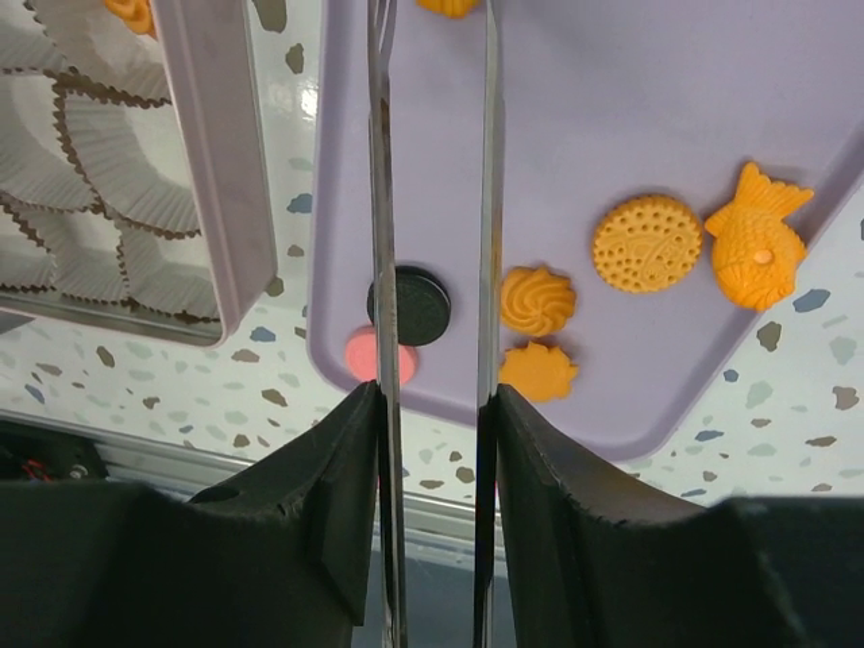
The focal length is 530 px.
[request] In pixel coordinates, is x of the black cookie at (421, 296) minus x of the orange cookie at (645, 250) negative or positive?
[reply] Negative.
[request] If someone named the wrong side of the orange cookie at (645, 250) for the black cookie at (421, 296) from the camera's view, which side would a correction say: left or right?
[reply] Left.
